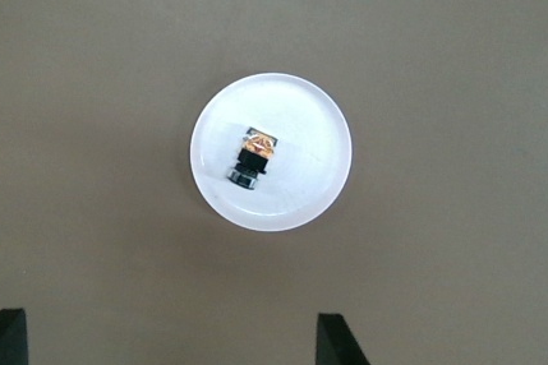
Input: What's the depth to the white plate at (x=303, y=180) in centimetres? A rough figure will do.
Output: roughly 59 cm
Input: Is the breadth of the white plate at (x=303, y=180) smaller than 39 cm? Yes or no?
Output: yes
